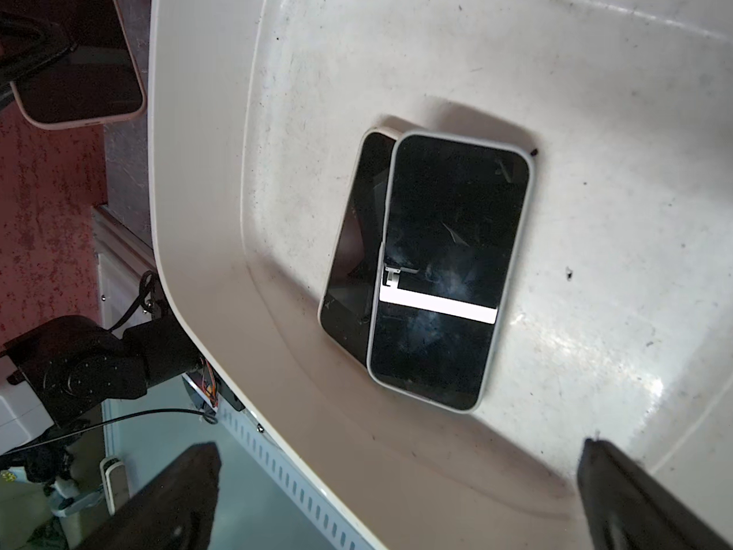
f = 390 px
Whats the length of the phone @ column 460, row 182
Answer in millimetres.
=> I'd say 149 mm.
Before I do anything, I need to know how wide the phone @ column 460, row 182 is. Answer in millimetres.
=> My estimate is 73 mm.
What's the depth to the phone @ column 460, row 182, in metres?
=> Roughly 0.203 m from the viewpoint.
